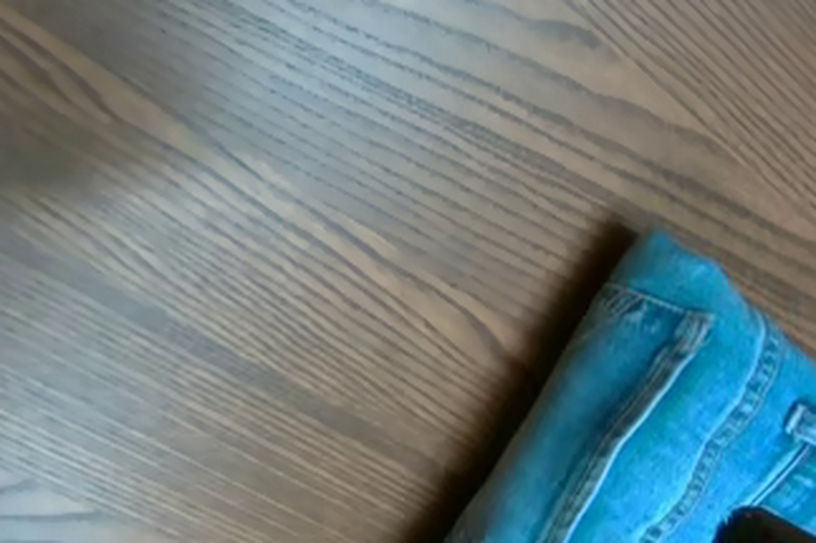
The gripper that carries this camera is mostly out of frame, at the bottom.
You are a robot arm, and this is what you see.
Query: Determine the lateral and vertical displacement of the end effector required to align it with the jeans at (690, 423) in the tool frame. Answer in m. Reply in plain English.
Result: You'd move 0.152 meters to the right and 0.144 meters down.
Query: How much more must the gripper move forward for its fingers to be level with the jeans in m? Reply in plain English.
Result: Close to 0.204 meters.
